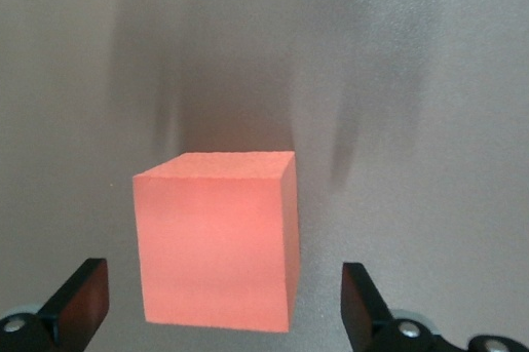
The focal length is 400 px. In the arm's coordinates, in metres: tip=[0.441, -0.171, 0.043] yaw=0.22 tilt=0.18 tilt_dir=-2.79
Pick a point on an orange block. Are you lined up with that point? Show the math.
Orange block: pixel (217, 212)
Going straight down, the gripper lands at: (225, 283)
Error right in the image ≈ 0.000 m
Error up in the image ≈ 0.033 m
Image right, in the arm's axes = (cos(yaw), sin(yaw)) = (cos(0.22), sin(0.22)) = (0.976, 0.218)
Image up, in the arm's axes = (-sin(yaw), cos(yaw)) = (-0.218, 0.976)
Move = error right * image right + error up * image up = 0.000 * (0.976, 0.218) + 0.033 * (-0.218, 0.976) = (-0.007, 0.032) m
Goal = tip + move = (0.441, -0.171) + (-0.007, 0.032) = (0.434, -0.139) m
Distance to move = sqrt((-0.007)^2 + 0.032^2) = 0.033 m
Lined up (within 0.02 m)? 0.033 >= 0.02, so no
